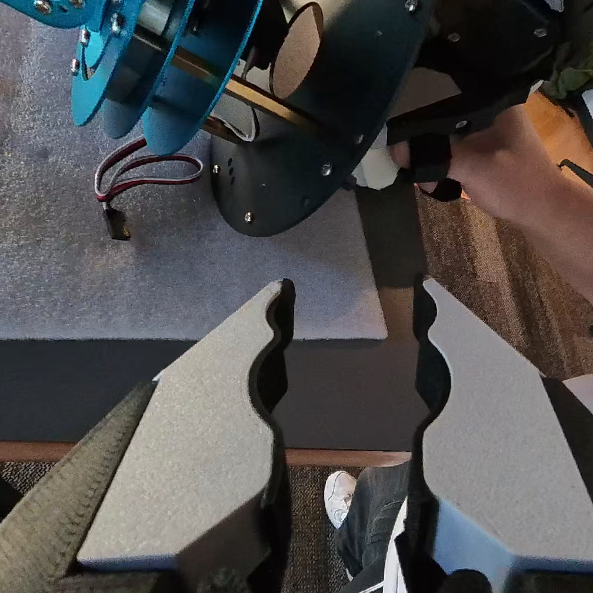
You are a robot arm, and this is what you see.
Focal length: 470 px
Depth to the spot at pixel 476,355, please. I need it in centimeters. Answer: 9.5 cm.
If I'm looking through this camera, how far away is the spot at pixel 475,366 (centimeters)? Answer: 9.2 cm.
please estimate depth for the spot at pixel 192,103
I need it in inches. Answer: 6.8 in.
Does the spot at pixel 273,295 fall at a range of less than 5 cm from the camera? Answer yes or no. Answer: No.
